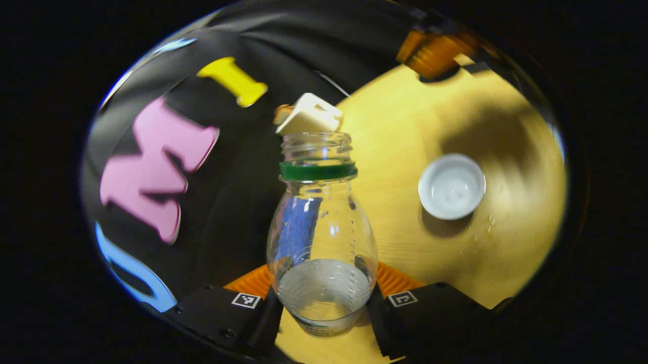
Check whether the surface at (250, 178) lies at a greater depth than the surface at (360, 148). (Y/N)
Y.

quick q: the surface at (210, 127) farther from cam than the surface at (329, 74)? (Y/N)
N.

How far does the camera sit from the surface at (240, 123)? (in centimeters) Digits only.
43.8

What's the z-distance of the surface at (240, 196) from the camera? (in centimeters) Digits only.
40.6

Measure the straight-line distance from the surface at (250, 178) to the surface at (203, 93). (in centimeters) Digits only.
37.3

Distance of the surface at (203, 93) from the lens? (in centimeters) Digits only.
33.2

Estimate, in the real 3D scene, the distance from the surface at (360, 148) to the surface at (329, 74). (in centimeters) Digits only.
64.9

